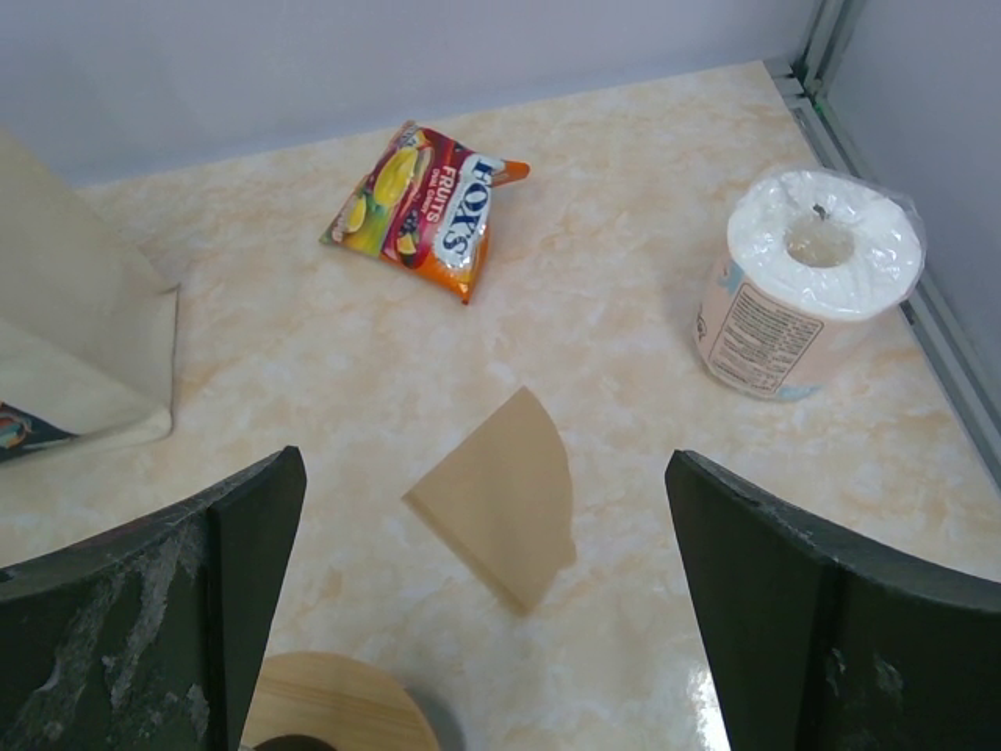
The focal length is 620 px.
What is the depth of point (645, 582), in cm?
38.0
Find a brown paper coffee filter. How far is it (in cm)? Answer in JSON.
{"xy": [495, 499], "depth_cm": 41.4}
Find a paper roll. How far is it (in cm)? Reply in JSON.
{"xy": [825, 254], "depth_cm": 35.1}
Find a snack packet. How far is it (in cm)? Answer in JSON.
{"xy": [415, 212], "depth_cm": 48.4}
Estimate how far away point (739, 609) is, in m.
0.109
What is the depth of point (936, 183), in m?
0.482
